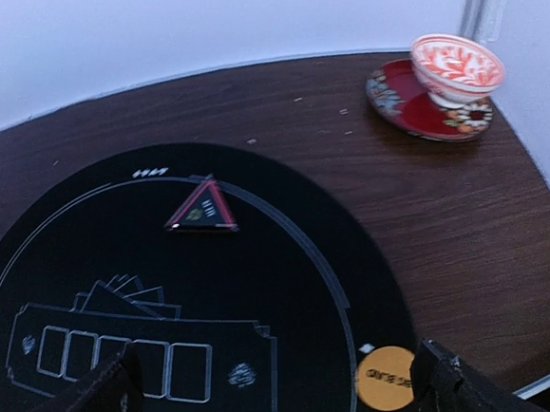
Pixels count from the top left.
Question: Sideways, where's the red triangle marker compared to the fingertips? Report lengths in centimeters.
Answer: left 6.7 cm

Question: How far forward is the red triangle marker, measured from the fingertips along where the gripper points? Report lengths in centimeters.
Answer: ~19.8 cm

